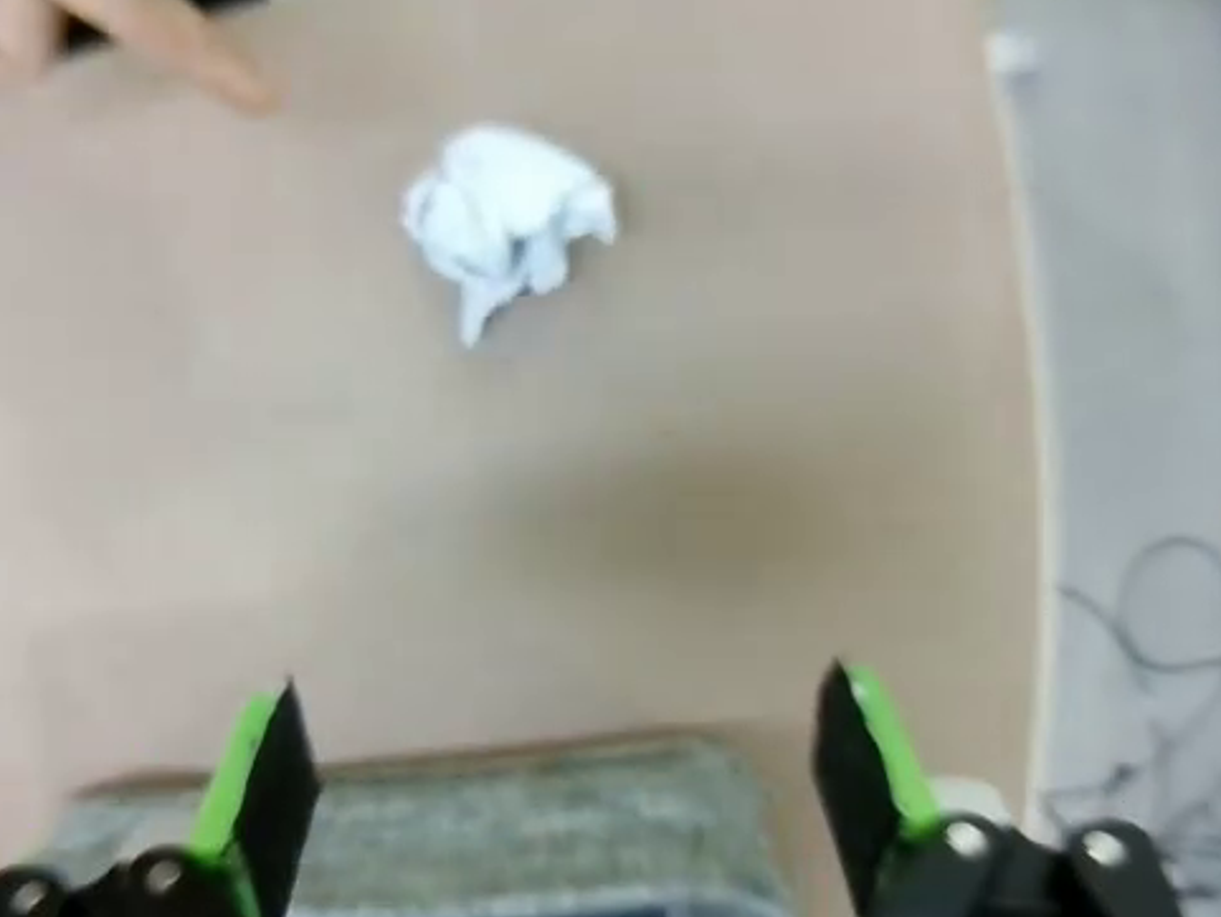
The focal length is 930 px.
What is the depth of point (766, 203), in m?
0.28
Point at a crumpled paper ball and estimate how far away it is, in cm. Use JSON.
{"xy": [510, 221], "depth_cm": 26.5}
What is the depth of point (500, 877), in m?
0.24
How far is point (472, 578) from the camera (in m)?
0.31
